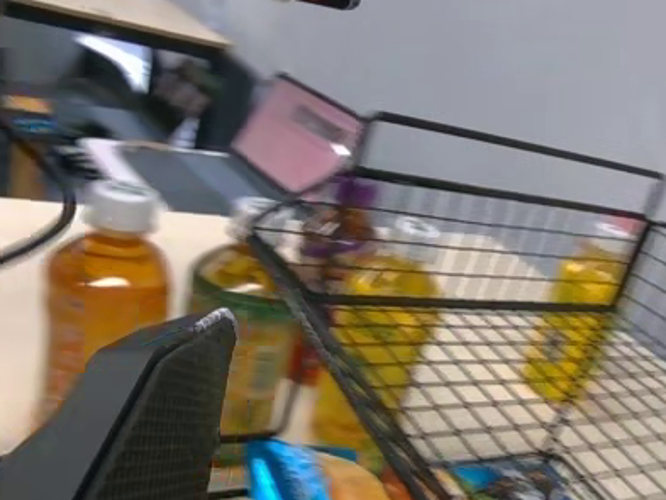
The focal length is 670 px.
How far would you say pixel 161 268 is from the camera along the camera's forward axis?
0.350m

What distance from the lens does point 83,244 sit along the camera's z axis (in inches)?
13.21

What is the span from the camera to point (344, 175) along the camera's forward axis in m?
0.250

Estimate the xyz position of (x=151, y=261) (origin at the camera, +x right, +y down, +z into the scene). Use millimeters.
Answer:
(-90, 7, 344)

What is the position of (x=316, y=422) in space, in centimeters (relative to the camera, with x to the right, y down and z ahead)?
(-1.0, 11.0, 42.1)

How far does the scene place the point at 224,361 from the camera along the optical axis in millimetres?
99

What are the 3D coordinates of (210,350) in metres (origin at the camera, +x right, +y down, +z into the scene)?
(-0.016, 0.014, 0.093)

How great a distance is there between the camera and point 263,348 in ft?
1.189

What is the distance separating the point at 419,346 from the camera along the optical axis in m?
0.395

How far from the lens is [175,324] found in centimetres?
9.0

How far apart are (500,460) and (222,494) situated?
5.89 inches

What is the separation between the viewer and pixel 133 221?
12.87 inches

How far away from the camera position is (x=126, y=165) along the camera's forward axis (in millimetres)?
1176

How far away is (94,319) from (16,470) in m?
0.277
